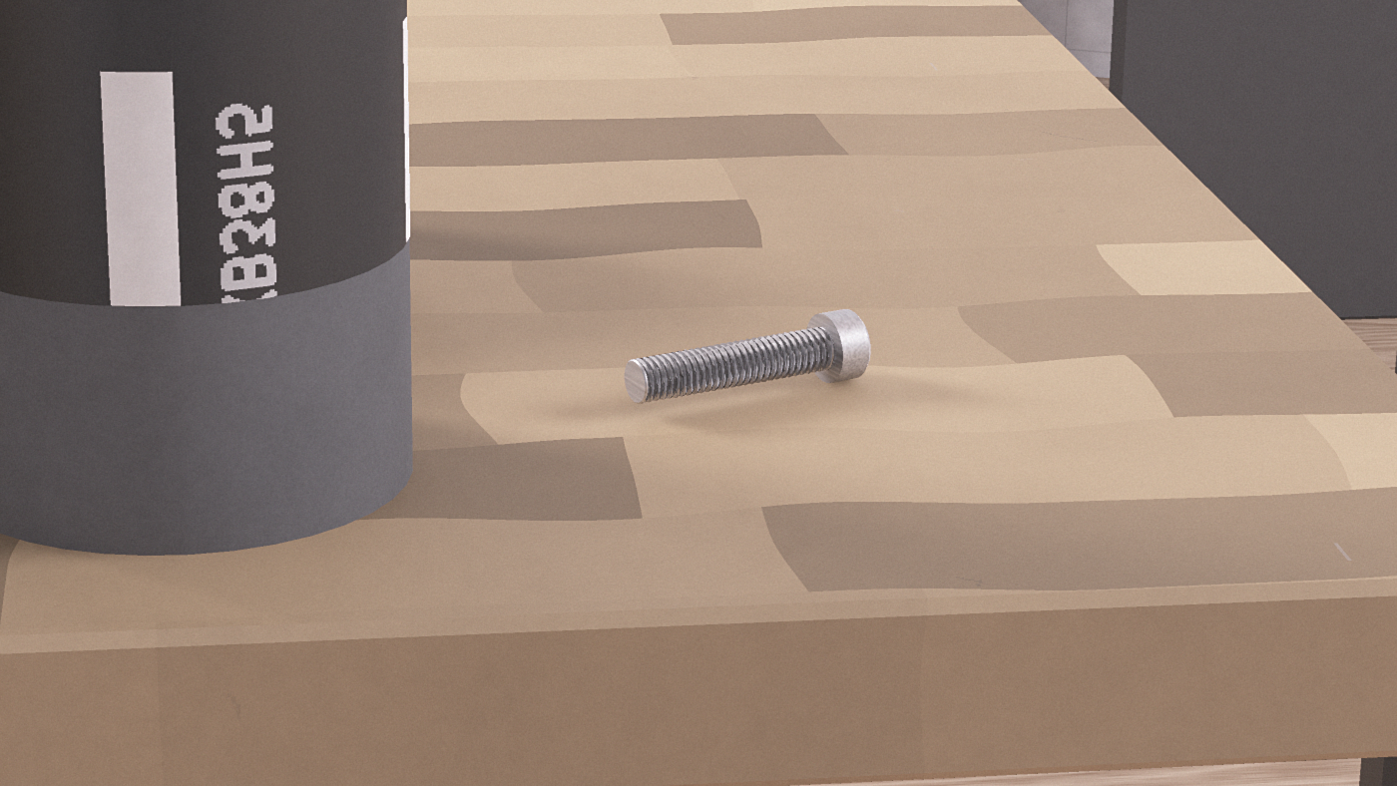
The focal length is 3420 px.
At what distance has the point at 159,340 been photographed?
511 millimetres

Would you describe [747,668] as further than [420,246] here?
No

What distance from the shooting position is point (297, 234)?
51.4 centimetres

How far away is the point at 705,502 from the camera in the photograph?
1.795ft

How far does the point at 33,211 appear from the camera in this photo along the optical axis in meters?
0.507

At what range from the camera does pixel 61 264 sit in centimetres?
50.8

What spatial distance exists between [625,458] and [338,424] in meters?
0.057

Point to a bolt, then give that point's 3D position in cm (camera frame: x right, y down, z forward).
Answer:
(755, 360), at (1.0, -0.6, 59.1)

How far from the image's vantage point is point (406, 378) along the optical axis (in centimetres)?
54.8

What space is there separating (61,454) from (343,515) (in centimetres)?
4.5

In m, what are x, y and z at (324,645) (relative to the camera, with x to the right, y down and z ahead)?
(-0.054, 0.037, 0.498)

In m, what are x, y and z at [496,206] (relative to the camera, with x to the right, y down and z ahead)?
(-0.042, -0.038, 0.705)

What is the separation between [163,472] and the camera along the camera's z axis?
0.518 m

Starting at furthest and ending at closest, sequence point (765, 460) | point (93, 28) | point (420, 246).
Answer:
1. point (420, 246)
2. point (765, 460)
3. point (93, 28)

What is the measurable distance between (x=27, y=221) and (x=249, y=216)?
0.109 feet

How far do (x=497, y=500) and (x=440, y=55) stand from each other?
0.299 meters

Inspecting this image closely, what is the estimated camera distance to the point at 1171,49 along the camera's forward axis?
2.833 m

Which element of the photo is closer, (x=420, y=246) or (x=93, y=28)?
(x=93, y=28)
